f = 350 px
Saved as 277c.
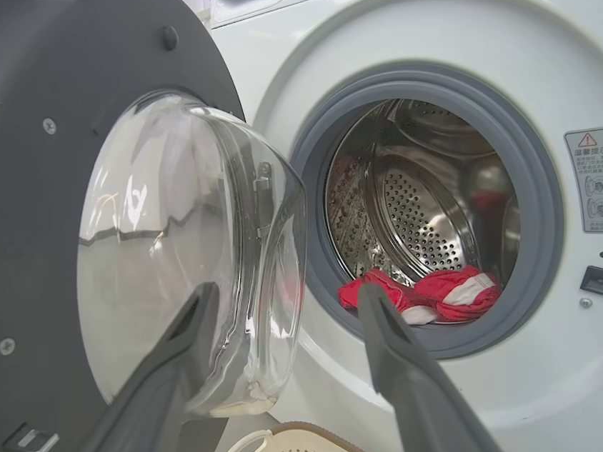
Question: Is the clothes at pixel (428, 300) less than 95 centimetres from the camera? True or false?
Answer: true

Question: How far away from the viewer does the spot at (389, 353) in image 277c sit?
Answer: roughly 7.8 centimetres

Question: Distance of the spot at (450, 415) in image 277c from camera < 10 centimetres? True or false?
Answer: true

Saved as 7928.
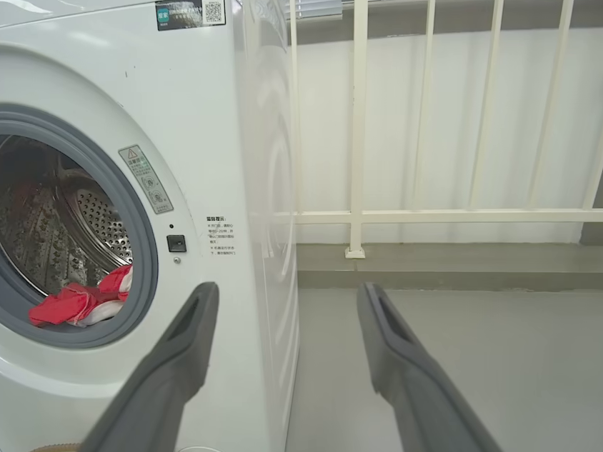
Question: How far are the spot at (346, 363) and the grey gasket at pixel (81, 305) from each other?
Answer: roughly 59.2 centimetres

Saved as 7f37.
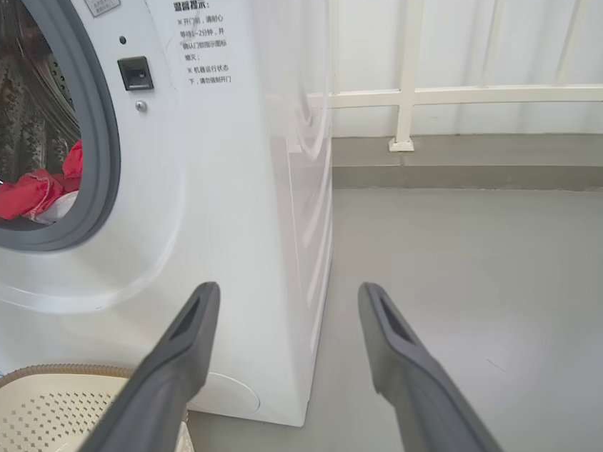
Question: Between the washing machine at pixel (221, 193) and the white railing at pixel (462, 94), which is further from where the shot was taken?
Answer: the white railing

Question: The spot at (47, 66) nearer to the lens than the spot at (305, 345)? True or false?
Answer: false

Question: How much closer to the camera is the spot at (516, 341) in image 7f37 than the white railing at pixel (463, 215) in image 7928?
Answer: 60.4 centimetres

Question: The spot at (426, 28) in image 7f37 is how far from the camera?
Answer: roughly 92.8 centimetres

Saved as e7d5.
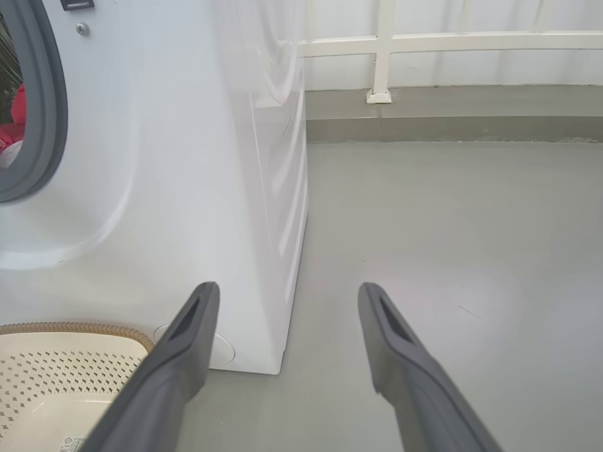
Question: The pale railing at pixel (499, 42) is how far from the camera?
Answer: roughly 90.3 centimetres

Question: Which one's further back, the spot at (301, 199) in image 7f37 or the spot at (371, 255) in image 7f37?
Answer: the spot at (371, 255) in image 7f37

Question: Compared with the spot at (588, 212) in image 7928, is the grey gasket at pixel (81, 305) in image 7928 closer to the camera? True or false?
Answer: true

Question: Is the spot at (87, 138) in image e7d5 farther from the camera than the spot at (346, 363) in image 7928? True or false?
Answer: false

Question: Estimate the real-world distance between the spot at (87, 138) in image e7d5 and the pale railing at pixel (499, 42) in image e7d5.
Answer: roughly 99.7 centimetres

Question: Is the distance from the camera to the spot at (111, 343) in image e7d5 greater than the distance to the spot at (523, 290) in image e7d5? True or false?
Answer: false

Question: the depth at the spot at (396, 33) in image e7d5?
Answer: roughly 95.7 centimetres

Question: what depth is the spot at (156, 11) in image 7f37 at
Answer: roughly 19.4 centimetres

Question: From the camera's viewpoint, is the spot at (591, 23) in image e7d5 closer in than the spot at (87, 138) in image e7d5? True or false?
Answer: false

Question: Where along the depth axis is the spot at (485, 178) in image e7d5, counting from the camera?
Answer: roughly 81.8 centimetres

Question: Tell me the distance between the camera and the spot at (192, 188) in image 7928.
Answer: roughly 36.2 centimetres

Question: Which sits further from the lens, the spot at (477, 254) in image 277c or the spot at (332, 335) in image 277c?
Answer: the spot at (477, 254) in image 277c

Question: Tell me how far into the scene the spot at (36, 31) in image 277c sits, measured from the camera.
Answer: roughly 14.8 centimetres

